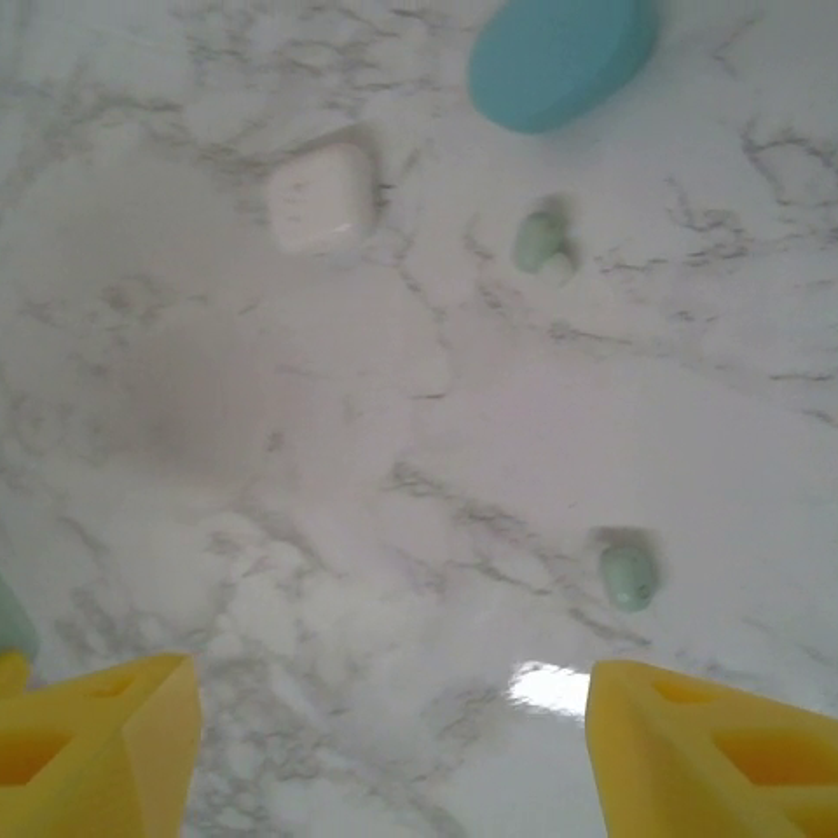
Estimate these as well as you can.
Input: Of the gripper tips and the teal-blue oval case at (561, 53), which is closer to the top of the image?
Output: the teal-blue oval case at (561, 53)
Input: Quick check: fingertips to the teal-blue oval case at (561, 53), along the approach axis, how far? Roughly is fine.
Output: 17 cm
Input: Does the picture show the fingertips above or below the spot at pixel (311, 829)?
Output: above
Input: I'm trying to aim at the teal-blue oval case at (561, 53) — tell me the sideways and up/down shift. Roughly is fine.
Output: 5 cm right, 8 cm up
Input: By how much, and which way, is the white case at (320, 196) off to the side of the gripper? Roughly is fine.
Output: 3 cm left
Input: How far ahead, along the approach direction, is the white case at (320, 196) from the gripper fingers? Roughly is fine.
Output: 24 cm
